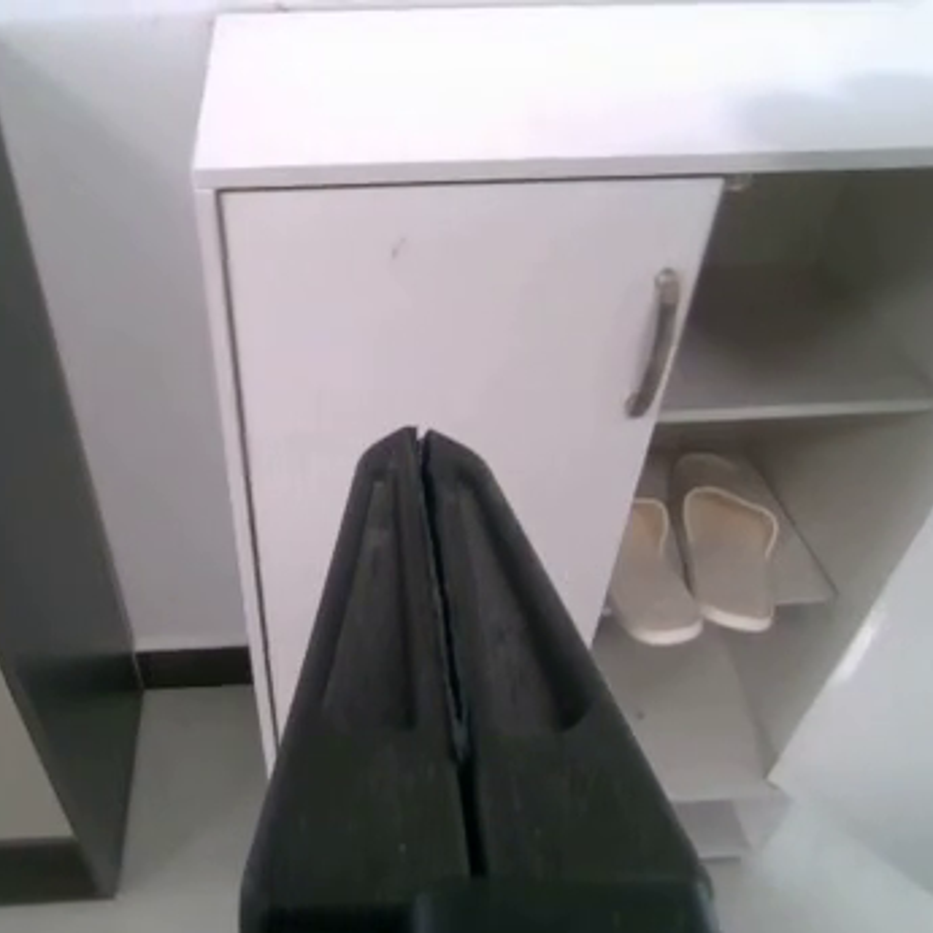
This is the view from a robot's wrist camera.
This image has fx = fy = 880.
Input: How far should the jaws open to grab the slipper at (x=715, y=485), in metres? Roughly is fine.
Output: 0.08 metres
